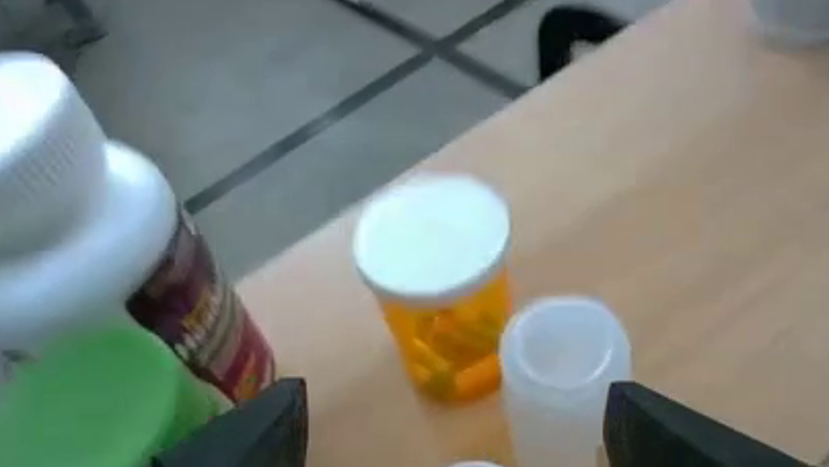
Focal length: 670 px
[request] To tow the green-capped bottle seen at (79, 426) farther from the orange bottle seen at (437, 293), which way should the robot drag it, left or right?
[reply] Left
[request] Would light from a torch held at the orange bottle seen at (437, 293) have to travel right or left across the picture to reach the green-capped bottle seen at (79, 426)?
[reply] Left
